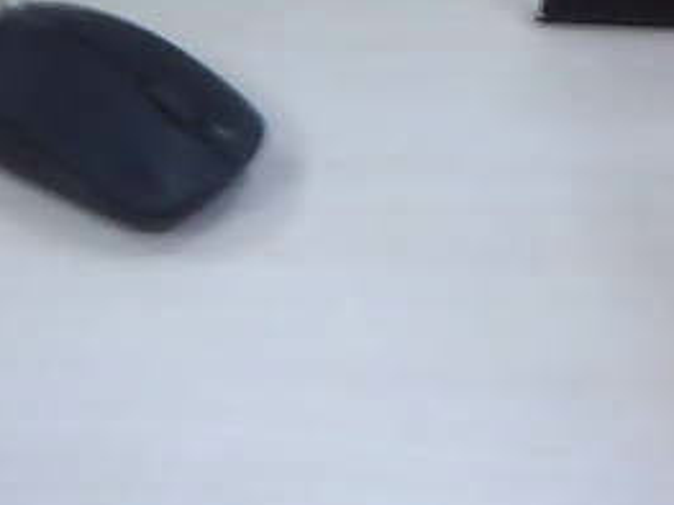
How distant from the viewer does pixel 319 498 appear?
0.844 feet

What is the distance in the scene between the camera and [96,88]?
314 millimetres

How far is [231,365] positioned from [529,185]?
114mm

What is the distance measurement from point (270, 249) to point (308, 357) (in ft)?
0.130

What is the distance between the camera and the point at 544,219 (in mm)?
334

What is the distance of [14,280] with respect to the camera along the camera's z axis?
0.297m

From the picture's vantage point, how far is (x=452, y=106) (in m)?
0.371

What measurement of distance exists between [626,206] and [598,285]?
0.122 feet

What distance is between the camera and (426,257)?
318 mm

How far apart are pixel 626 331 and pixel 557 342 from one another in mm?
19

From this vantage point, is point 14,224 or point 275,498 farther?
point 14,224

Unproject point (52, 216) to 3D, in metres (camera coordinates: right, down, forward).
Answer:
(-0.078, -0.010, 0.316)

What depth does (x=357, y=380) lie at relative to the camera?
0.928 ft

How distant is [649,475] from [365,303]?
79 mm

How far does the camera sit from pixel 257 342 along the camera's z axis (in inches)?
11.37

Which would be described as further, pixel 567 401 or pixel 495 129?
pixel 495 129

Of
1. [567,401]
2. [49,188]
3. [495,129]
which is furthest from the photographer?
[495,129]

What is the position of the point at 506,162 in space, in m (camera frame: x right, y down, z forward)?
(0.051, -0.027, 0.352)

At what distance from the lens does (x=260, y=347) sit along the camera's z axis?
28.8 centimetres

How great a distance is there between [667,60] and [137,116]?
19.3 cm

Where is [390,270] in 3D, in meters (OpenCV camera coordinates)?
(0.014, 0.005, 0.313)

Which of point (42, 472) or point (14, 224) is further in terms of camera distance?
point (14, 224)

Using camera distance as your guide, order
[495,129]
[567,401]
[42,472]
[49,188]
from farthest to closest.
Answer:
[495,129] > [49,188] > [567,401] > [42,472]
